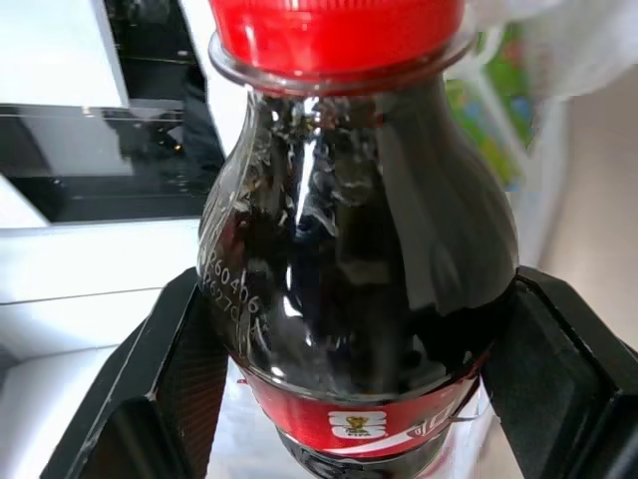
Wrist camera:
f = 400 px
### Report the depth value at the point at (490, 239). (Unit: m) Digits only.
0.067

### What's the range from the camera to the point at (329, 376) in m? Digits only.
0.064

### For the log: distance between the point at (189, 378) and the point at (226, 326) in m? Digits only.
0.011

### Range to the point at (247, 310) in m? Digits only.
0.066

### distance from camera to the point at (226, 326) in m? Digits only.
0.069

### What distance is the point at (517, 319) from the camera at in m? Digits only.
0.074

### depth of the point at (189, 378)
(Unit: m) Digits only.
0.068

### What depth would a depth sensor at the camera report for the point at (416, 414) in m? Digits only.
0.072

